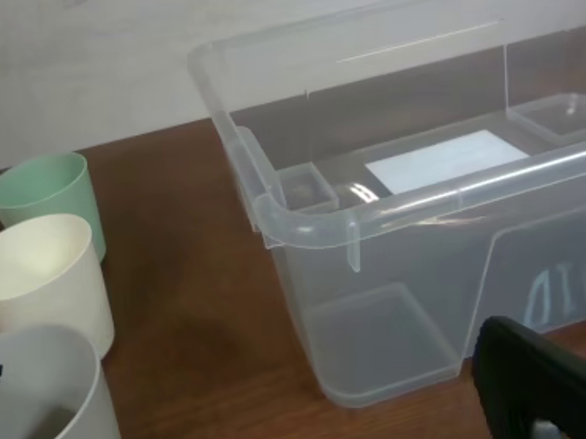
> Answer left or right: which side of the hand is the white label at (477, 151) on in the photo?
Right
> Picture the gripper moving 70 centimetres forward the way it points: would its fingertips end up past the white label at (477, 151)? Return a boolean.
True
